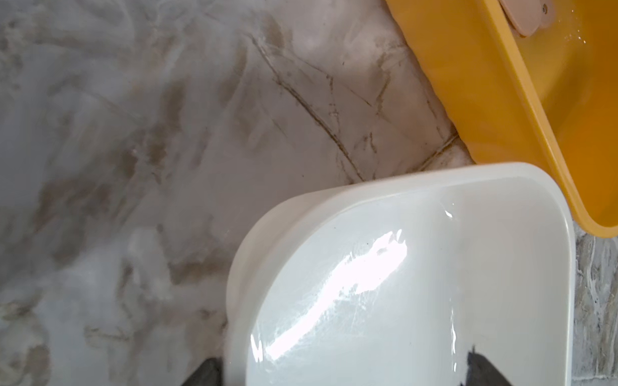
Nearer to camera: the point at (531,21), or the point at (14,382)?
point at (14,382)
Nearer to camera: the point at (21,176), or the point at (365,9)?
point at (21,176)
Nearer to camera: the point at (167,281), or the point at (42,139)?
point at (42,139)
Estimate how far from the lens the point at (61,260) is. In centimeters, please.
13.3
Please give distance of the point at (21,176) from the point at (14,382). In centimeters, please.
6.8
